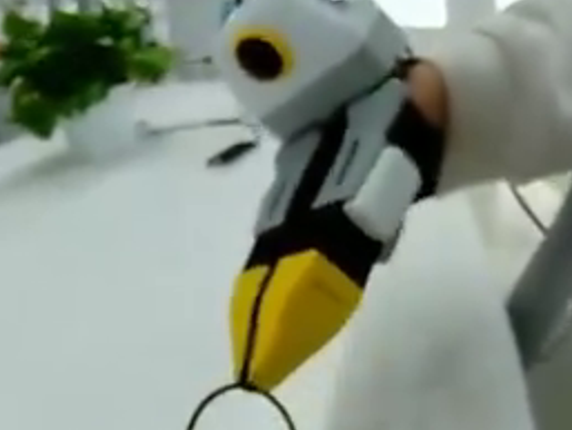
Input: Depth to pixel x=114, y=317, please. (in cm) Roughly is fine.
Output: 34 cm
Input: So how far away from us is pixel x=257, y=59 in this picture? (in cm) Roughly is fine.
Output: 20 cm
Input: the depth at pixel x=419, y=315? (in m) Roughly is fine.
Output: 0.31 m
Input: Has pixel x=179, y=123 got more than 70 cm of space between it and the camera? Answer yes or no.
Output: yes
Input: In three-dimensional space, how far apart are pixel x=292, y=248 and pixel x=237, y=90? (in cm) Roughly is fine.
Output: 9 cm
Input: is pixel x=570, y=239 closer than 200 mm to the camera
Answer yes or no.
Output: no
